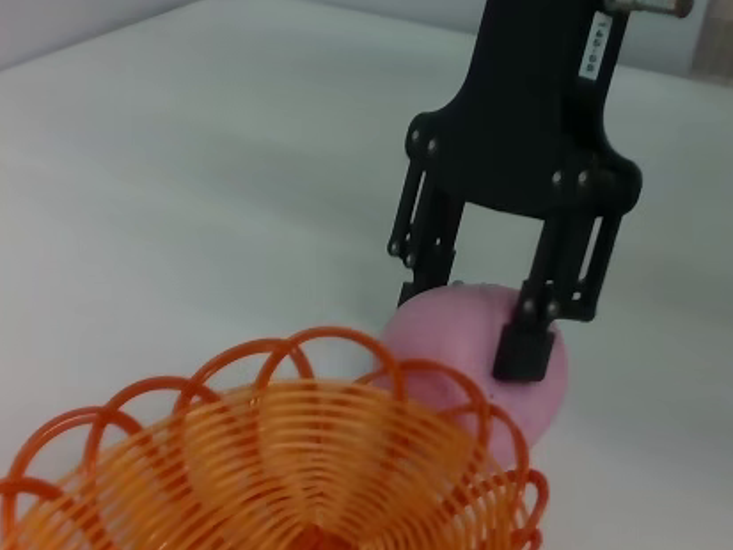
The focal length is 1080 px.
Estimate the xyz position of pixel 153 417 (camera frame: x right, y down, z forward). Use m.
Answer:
(-0.075, 0.050, 0.386)

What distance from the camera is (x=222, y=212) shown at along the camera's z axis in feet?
1.76

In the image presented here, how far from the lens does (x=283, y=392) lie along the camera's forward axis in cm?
32.2

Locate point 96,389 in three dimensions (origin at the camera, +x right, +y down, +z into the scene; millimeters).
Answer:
(-98, 42, 397)

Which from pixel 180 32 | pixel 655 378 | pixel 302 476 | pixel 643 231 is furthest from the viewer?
pixel 180 32

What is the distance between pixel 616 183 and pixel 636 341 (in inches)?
6.42

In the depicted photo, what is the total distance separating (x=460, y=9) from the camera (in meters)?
0.87

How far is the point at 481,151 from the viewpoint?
0.33 meters

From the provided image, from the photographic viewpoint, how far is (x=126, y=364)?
1.355 ft

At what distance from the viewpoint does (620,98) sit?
778mm

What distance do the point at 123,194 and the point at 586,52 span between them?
292 millimetres

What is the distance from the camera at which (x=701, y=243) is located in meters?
0.57

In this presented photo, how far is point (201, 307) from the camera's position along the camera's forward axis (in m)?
0.45

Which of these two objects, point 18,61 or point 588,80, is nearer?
point 588,80

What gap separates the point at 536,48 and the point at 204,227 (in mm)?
240

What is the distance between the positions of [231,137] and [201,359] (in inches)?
9.17

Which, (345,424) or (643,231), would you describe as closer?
(345,424)

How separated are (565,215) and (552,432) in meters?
0.11

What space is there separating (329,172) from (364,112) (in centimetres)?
10.7

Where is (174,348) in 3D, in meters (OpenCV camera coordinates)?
(-0.075, 0.029, 0.425)

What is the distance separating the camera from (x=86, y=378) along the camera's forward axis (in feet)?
1.32

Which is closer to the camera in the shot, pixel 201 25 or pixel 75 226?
pixel 75 226

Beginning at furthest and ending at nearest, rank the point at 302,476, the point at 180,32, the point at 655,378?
the point at 180,32 > the point at 655,378 > the point at 302,476
